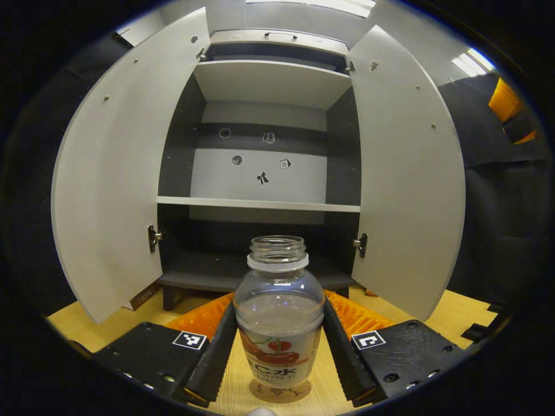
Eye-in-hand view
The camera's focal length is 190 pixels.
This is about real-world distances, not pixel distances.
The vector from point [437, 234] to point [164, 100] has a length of 54 cm.
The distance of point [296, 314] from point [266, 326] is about 2 cm.
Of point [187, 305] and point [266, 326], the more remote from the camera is point [187, 305].
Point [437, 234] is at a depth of 19 cm.
